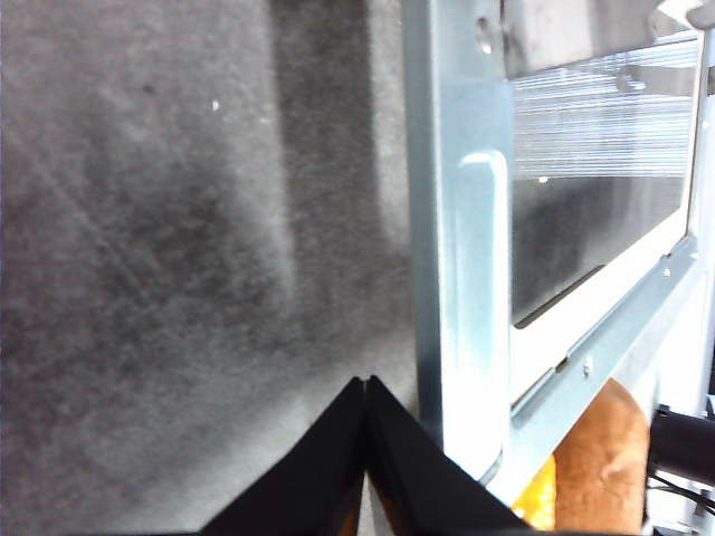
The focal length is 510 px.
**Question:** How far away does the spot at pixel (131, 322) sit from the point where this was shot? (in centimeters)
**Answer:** 9.5

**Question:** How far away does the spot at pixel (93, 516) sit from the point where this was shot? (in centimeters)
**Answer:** 9.4

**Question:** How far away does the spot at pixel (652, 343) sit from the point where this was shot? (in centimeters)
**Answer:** 38.0

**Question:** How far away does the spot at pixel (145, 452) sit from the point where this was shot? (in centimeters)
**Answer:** 10.0

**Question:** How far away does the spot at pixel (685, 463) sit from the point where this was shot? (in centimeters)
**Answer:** 42.3

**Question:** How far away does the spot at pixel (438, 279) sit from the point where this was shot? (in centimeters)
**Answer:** 9.2

